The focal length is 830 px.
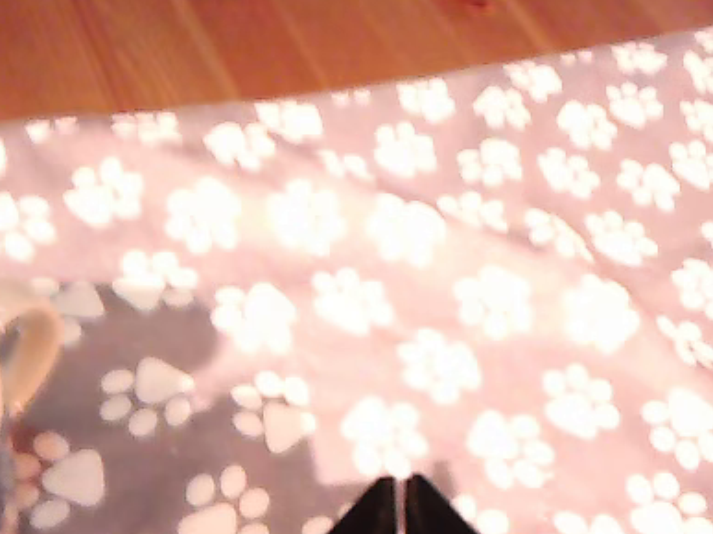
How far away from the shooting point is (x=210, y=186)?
0.357m

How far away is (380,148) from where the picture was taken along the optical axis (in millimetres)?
398

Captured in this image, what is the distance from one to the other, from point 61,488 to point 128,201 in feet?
0.421

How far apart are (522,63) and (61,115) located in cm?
24.2

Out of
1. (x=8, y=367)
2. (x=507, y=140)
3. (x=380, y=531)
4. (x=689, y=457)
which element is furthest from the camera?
(x=507, y=140)

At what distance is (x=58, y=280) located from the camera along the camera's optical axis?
316mm

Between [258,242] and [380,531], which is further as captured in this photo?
[258,242]

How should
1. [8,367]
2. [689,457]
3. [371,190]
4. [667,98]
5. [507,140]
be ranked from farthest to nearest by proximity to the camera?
[667,98] > [507,140] > [371,190] > [689,457] > [8,367]

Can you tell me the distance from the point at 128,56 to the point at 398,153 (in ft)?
0.456

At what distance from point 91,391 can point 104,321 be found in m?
0.030

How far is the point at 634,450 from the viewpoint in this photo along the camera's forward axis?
31.5 centimetres

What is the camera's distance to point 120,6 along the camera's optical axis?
1.422 ft

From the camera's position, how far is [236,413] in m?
0.292

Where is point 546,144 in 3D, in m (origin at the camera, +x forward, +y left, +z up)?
(0.422, -0.095, 0.061)

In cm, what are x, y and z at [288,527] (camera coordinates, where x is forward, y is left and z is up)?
(26.9, 2.2, -8.6)

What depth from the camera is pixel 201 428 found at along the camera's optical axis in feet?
0.938

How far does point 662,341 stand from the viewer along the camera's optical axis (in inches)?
13.46

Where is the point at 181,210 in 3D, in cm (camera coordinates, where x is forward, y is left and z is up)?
(34.8, 7.3, 2.3)

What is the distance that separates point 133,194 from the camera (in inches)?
13.75

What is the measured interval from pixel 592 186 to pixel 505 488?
17.6 centimetres

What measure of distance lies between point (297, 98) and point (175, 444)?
0.196m

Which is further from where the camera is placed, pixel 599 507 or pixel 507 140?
pixel 507 140

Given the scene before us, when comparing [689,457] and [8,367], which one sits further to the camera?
[689,457]
